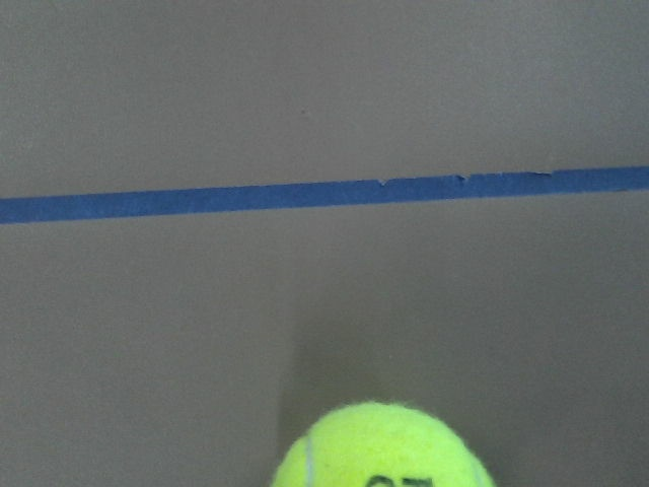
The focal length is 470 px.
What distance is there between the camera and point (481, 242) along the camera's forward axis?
187 mm

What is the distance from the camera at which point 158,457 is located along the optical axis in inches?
6.83

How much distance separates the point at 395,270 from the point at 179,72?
0.387 feet

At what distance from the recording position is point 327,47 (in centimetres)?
19.4

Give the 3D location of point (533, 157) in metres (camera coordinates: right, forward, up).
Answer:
(0.085, 0.192, 0.036)

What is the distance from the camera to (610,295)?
18.6cm

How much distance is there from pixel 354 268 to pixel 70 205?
0.113 meters

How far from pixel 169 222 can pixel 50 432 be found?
8.9 cm

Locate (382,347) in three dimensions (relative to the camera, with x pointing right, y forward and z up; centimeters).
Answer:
(2.2, 18.1, -3.9)

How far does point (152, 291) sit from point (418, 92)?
132 mm

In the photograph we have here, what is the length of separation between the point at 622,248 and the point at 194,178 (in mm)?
173

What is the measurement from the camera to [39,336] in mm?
177

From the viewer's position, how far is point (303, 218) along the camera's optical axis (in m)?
0.186

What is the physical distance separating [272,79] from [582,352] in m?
0.164

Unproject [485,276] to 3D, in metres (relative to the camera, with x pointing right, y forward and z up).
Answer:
(0.063, 0.185, -0.012)

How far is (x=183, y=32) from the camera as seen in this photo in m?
0.193

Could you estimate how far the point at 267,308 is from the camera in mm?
181

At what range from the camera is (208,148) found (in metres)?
0.188
